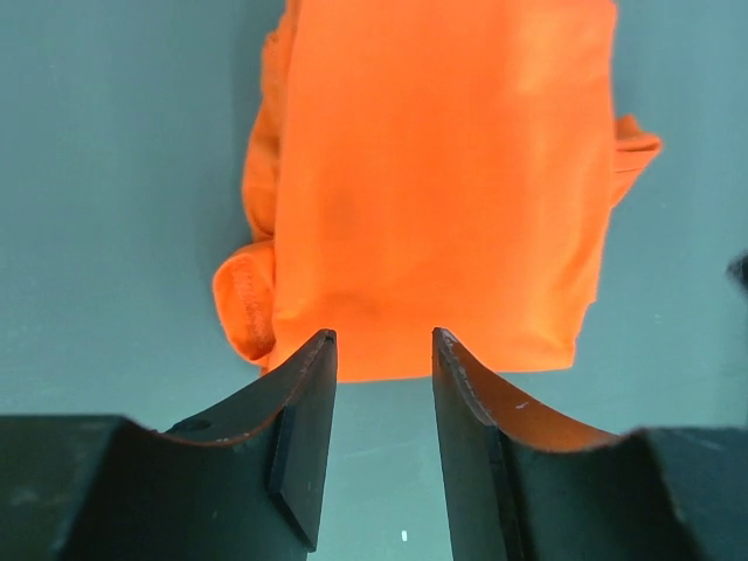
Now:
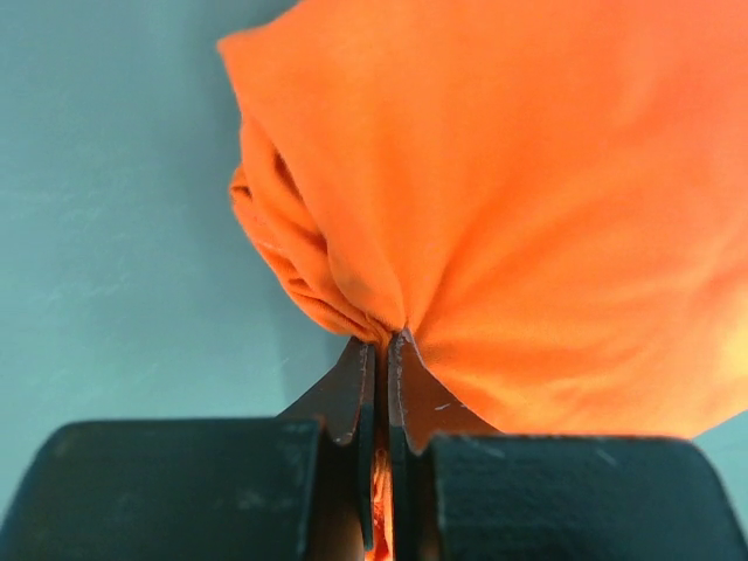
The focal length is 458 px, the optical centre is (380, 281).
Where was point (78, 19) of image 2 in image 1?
[96, 74]
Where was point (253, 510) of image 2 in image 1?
on the gripper
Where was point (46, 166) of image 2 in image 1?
[56, 165]
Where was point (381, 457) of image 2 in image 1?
on the gripper
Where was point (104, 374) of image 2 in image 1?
[74, 328]
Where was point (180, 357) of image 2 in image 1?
[138, 315]
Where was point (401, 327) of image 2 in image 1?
moved
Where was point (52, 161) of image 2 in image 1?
[61, 162]
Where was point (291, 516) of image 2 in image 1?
on the gripper
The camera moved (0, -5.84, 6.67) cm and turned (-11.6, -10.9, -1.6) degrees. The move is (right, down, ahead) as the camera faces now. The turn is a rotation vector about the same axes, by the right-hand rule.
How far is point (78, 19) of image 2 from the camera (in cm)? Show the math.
In image 1: (96, 74)
Lens distortion: small
With the camera's turn undone = (96, 74) rotated by (11.6, 10.9, 1.6) degrees = (187, -30)
Shift in x = 187 - 78 = 109 px
Pixels from centre = 187 - 380 = -193 px
Depth = (focal length * move right - pixels from centre * move ahead) / shift = (458 * 0 - (-193) * 6.67) / 109 = (0 - (-1287.31)) / 109 = 1287.31 / 109 = 11.8 cm
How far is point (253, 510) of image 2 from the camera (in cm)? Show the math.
In image 1: it moves with the camera, so can't triangulate
Estimated depth ~ 3.0 cm
